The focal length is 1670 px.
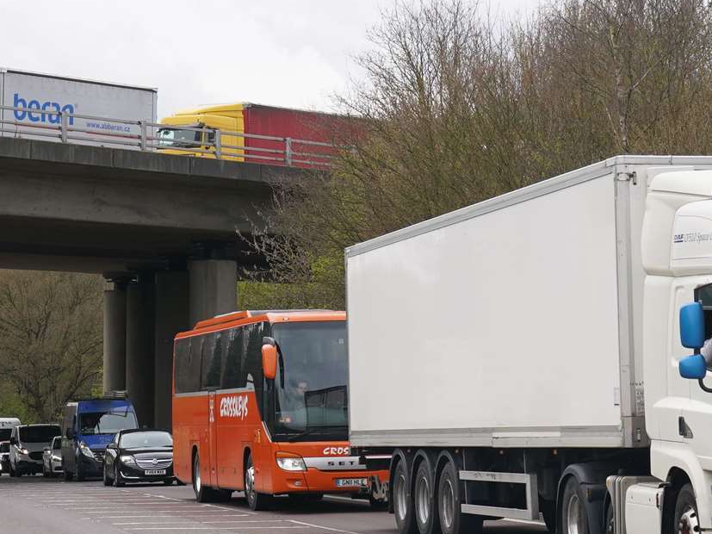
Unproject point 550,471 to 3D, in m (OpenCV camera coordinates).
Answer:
(1.93, 2.02, 16.63)

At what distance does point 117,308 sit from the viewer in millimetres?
60063

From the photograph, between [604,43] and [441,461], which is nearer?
[441,461]

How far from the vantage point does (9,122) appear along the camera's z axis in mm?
40053

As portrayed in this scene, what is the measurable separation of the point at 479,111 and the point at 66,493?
43.8ft

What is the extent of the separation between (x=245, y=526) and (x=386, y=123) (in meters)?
14.3

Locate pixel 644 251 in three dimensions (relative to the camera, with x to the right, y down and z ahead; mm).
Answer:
(2458, -128, 14229)

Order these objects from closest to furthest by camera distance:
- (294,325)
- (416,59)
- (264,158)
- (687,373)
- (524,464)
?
(687,373)
(524,464)
(294,325)
(416,59)
(264,158)

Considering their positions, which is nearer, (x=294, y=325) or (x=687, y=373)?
(x=687, y=373)

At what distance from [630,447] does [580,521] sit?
1.55 meters

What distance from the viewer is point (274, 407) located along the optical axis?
1059 inches

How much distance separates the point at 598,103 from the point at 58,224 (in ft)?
60.2

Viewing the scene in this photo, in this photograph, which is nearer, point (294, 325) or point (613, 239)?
point (613, 239)

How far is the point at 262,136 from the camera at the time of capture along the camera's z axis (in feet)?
147

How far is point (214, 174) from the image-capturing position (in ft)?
145

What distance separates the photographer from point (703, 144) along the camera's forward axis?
2698 centimetres

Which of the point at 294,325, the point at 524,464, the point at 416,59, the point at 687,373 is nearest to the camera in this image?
the point at 687,373

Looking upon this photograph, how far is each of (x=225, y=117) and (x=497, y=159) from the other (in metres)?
21.5

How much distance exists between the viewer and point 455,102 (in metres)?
33.1

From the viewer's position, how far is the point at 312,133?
160ft

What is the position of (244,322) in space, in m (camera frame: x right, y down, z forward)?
(-1.91, 0.95, 28.82)

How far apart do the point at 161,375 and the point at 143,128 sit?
9970 millimetres

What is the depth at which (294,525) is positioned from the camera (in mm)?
23735
